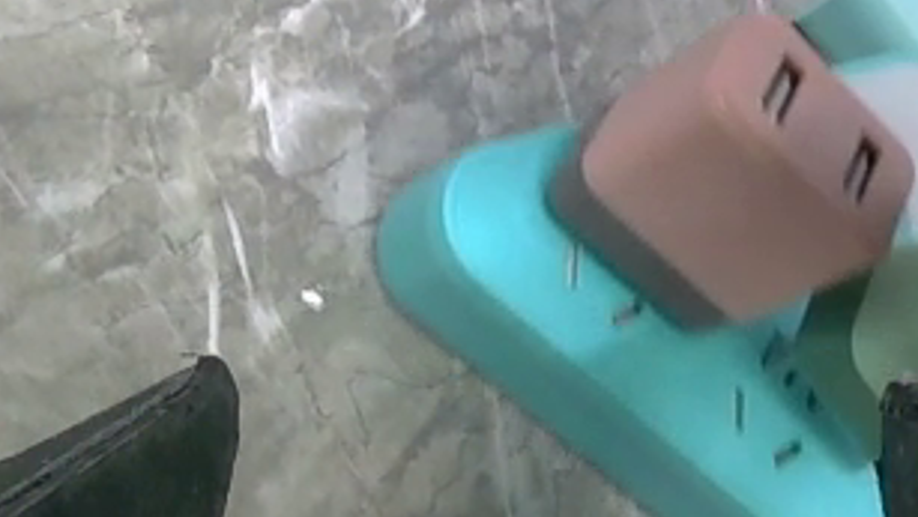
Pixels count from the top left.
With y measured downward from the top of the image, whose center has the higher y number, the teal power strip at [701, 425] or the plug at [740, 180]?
The teal power strip.
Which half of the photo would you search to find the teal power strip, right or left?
Right.
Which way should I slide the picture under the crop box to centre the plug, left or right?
Left.
